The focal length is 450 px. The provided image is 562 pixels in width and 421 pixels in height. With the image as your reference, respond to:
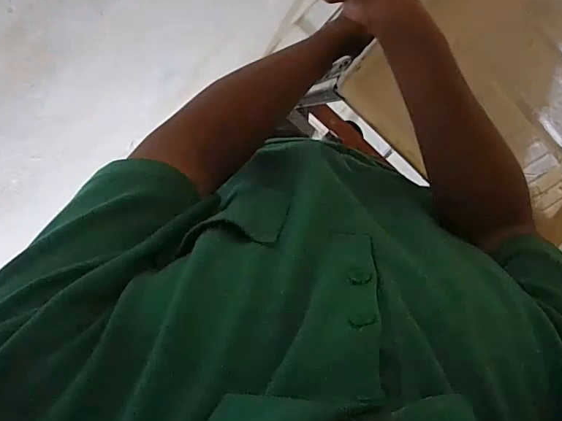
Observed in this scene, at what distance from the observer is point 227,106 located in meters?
0.39

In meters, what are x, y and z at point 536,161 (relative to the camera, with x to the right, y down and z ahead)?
(0.306, -0.044, 0.473)

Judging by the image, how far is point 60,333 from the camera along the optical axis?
18.1 centimetres

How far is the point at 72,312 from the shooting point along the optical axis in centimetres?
19.3

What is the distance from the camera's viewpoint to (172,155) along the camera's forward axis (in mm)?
370

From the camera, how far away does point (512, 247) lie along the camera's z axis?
1.038 feet

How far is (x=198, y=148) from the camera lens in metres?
0.38

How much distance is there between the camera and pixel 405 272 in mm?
249

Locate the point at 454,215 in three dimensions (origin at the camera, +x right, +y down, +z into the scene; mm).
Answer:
(139, 8, 344)

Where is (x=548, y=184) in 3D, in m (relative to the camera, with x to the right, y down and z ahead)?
(0.323, -0.016, 0.475)

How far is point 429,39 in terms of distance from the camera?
0.32 m

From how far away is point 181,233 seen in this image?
0.862 feet
